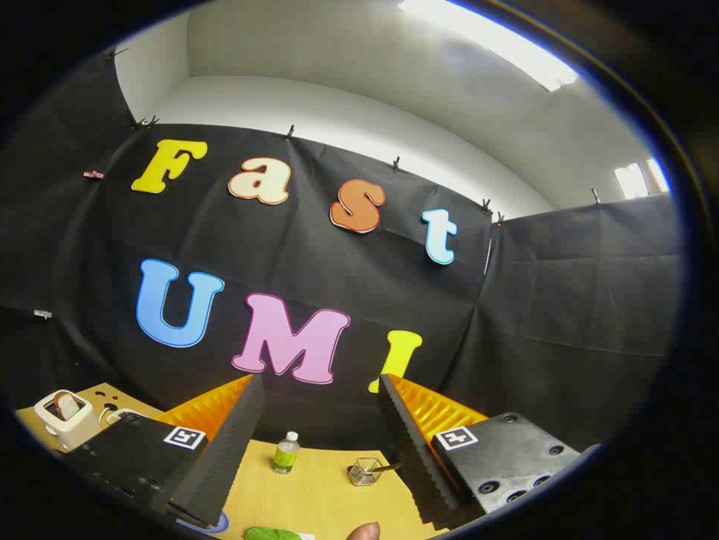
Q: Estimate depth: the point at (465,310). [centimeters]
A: Approximately 97.7cm
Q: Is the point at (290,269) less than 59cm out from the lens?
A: No
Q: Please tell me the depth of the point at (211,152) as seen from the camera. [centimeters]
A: Approximately 75.7cm
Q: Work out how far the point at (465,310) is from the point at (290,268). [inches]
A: Approximately 29.2in
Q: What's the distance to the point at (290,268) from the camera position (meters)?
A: Approximately 0.770m
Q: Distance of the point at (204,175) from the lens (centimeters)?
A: Approximately 73.3cm
